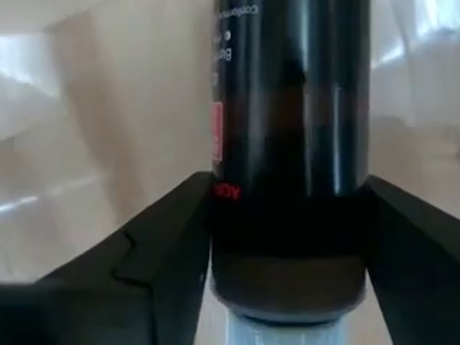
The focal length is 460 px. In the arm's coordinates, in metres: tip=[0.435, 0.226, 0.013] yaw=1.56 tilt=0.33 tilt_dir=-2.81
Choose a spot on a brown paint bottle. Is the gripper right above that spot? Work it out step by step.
Brown paint bottle: at (288, 111)
Spot straight below the gripper: (287, 192)
Gap right in the image ≈ 0.000 m
Gap up in the image ≈ 0.019 m
Image right, in the arm's axes = (cos(yaw), sin(yaw)) = (cos(1.56), sin(1.56)) = (0.011, 1.000)
Image up, in the arm's axes = (-sin(yaw), cos(yaw)) = (-1.000, 0.011)
Move = gap right × image right + gap up × image up = 0.000 × (0.011, 1.000) + 0.019 × (-1.000, 0.011) = (-0.019, 0.000) m
Goal = tip + move = (0.435, 0.226) + (-0.019, 0.000) = (0.416, 0.226) m
Length of the move = √((-0.019)² + 0.000²) = 0.019 m
Lined up (within 0.02 m)? 0.019 < 0.02, so yes
